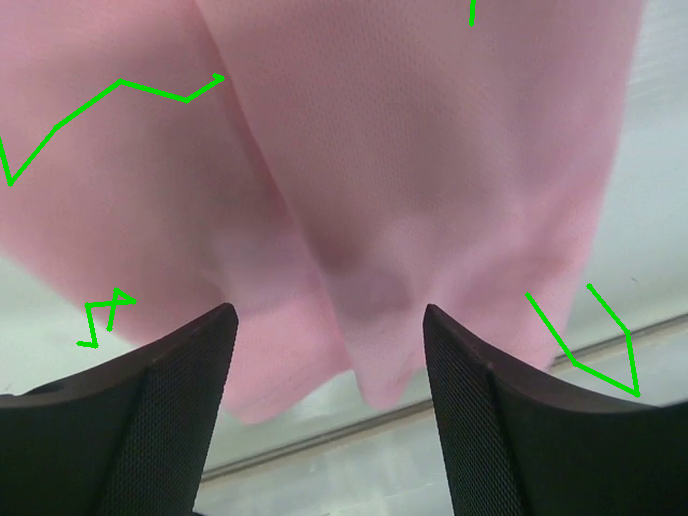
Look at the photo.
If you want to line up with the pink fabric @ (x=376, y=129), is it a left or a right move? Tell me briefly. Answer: Confirmed: right.
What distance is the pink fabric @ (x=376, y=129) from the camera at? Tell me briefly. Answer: 123 mm from the camera.
